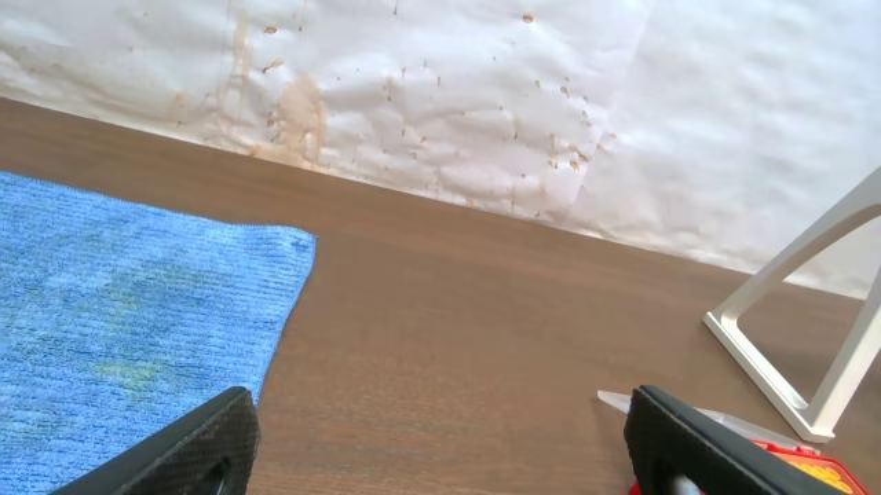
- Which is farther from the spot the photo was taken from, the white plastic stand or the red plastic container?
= white plastic stand
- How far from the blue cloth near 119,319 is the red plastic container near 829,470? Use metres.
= 0.466
